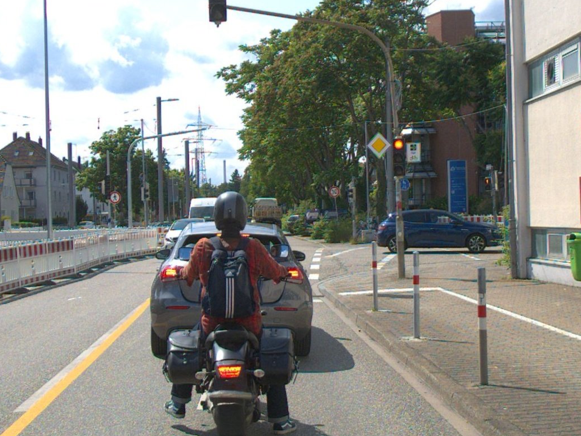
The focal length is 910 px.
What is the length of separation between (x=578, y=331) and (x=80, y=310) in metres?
8.65

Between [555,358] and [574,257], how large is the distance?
6.19 m

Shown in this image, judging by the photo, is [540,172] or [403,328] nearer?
[403,328]

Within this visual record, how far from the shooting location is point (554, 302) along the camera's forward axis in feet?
45.6

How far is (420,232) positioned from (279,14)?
42.3 ft

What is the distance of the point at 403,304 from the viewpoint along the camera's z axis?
47.7ft

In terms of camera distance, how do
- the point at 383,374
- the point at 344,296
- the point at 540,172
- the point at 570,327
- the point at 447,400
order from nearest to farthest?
the point at 447,400, the point at 383,374, the point at 570,327, the point at 344,296, the point at 540,172

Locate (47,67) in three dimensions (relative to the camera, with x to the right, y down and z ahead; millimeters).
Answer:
(-7784, -4593, 28969)

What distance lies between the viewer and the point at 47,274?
22.7 metres

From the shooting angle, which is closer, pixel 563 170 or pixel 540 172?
pixel 563 170

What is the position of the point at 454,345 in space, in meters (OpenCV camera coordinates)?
(1.79, 1.33, 9.98)

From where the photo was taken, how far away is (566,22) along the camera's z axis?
53.9 feet

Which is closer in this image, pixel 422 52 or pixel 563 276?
pixel 563 276

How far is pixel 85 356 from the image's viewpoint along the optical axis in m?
9.97

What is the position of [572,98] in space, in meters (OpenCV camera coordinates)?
(5.03, -2.02, 16.27)

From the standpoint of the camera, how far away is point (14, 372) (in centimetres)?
924

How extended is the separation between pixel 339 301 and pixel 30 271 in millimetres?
8832

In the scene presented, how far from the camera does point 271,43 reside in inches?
2817

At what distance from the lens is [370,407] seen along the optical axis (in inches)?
293

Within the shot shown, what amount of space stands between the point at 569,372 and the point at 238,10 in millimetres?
13587

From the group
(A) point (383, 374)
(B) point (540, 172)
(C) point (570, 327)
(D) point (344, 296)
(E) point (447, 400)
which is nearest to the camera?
(E) point (447, 400)

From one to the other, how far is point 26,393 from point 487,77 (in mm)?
43515

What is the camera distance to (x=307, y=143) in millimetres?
75051
